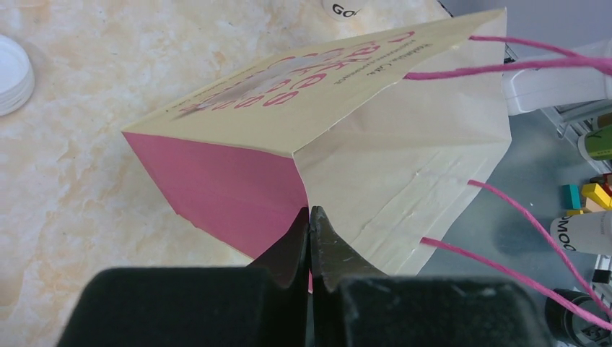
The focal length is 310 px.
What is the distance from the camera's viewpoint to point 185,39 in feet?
1.368

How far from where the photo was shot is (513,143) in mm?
622

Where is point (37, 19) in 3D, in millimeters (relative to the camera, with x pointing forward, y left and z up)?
(357, 316, 178)

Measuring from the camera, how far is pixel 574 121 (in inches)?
27.11

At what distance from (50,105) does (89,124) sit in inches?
1.70

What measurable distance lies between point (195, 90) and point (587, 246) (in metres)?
0.704

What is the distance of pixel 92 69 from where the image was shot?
0.369 metres

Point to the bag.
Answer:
(390, 159)

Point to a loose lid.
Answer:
[11,76]

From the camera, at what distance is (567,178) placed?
666mm

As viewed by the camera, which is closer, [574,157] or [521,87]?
[521,87]

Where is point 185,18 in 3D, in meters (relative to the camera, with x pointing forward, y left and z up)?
(0.423, 0.172, 0.212)

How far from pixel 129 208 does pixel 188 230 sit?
0.070 metres

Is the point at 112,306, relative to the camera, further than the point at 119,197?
No

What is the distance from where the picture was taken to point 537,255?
584mm

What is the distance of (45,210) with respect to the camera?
0.326 metres

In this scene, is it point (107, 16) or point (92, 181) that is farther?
point (107, 16)

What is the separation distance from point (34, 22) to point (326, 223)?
44.4 cm

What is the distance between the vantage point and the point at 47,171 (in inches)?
13.12
